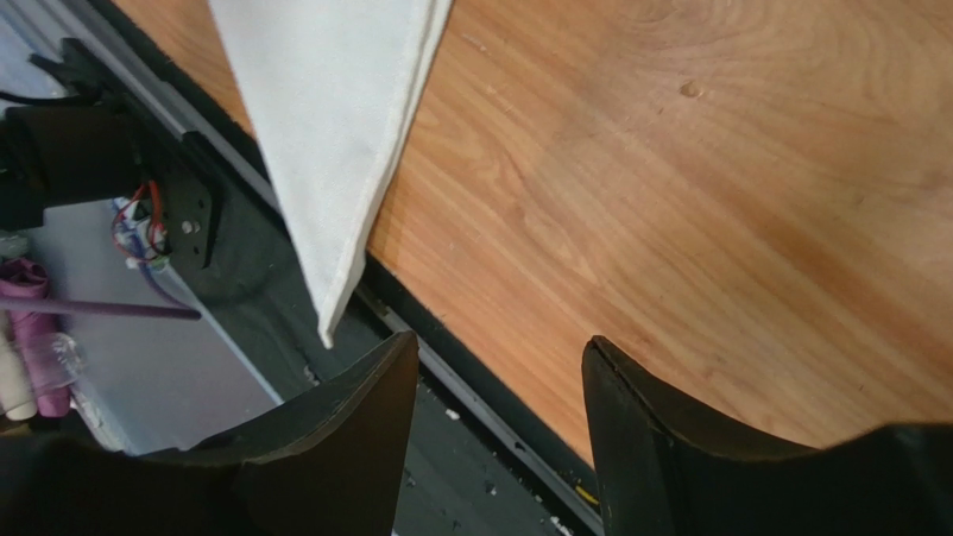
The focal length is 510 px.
Query: I need the approach-axis distance from the fingertips to the cloth at (328, 58). I need it in inches.
Result: 6.0 in
Query: What's the horizontal offset of the cloth at (328, 58) from the tool tip in this view, in inches?
Result: 3.2 in to the left
